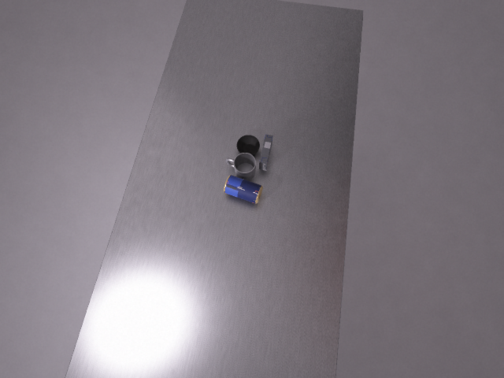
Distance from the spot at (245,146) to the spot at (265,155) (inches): 5
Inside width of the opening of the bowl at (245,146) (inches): 3
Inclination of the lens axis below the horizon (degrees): 71
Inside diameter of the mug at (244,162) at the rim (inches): 3
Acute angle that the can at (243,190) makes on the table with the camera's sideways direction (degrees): 20
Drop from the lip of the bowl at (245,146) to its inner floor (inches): 1
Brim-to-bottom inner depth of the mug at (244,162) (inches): 3
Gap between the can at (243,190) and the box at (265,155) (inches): 3
